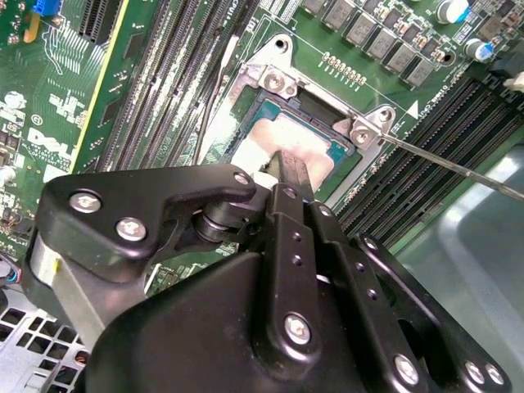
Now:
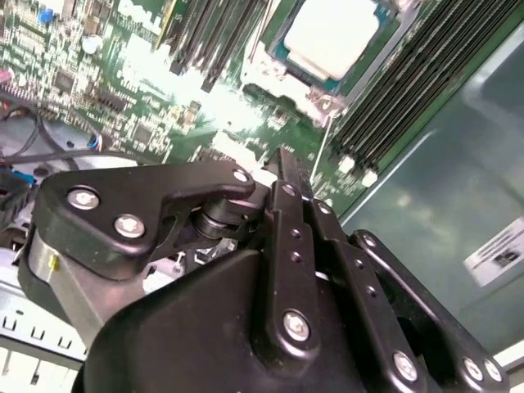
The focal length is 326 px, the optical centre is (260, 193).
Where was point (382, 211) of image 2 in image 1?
hidden
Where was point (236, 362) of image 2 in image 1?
on the gripper
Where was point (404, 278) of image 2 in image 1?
on the gripper
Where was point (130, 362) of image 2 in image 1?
on the gripper
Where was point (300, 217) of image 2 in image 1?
on the gripper
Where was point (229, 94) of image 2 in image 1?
hidden
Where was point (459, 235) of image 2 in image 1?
out of view
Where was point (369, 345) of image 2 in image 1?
on the gripper
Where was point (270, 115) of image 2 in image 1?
hidden
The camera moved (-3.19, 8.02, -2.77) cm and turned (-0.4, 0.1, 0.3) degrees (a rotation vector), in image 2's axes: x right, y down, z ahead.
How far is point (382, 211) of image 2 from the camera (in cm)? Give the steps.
Match in image 1: hidden, so can't triangulate
Estimated depth ~ 22.4 cm
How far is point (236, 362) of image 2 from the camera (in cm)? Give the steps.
Match in image 1: it moves with the camera, so can't triangulate
Estimated depth ~ 5.9 cm
